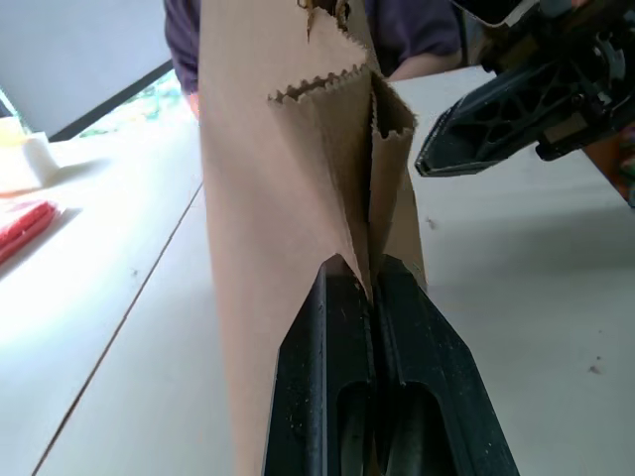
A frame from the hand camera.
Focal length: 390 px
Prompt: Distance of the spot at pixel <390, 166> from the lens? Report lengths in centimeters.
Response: approximately 6.1 cm

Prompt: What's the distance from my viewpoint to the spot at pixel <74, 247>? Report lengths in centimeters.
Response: approximately 39.5 cm

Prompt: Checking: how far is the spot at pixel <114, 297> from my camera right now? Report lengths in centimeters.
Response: approximately 32.1 cm

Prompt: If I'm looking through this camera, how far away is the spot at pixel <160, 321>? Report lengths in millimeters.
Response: approximately 288 mm

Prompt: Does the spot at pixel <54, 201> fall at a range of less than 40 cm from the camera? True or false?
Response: false

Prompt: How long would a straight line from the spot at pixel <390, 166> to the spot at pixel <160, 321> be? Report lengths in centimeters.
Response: approximately 27.0 cm

